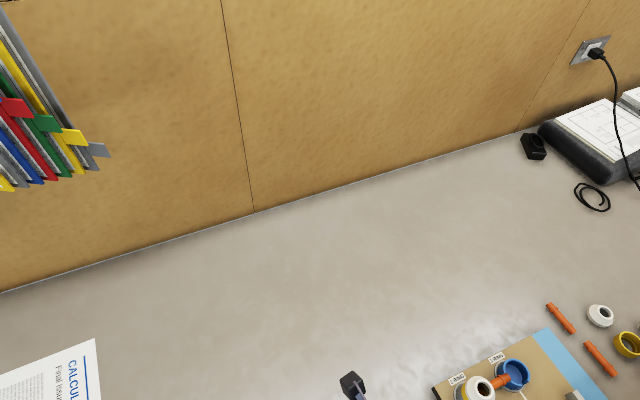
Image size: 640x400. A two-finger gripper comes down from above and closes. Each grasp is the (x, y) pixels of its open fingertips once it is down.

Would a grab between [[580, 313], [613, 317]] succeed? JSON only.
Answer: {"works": true}

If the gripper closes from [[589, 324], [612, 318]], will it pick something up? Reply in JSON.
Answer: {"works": true}

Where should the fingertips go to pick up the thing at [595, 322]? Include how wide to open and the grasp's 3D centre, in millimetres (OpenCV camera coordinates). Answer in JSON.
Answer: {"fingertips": [[584, 303], [611, 331]], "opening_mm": 72, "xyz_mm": [631, 266, 838]}

